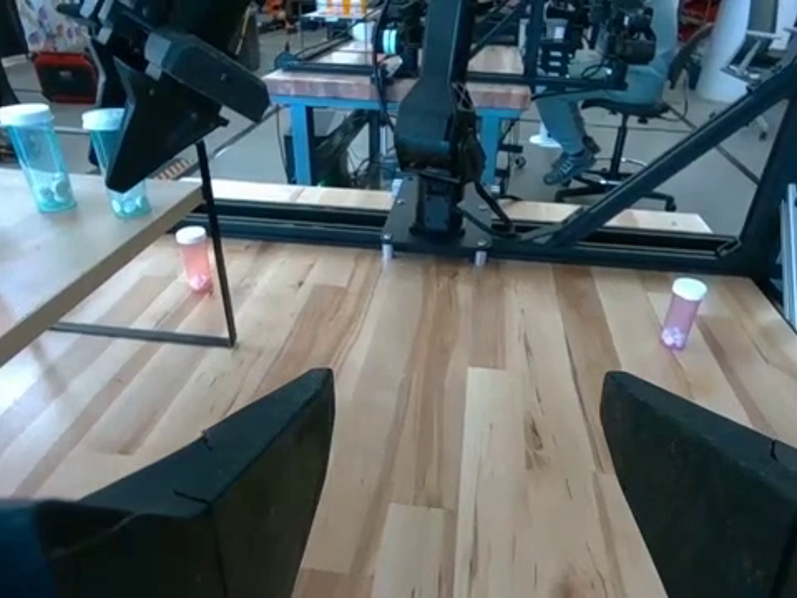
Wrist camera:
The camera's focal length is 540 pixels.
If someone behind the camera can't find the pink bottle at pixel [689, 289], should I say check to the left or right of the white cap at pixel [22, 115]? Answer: right
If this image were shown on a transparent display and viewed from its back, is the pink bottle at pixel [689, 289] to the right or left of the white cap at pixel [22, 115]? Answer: left
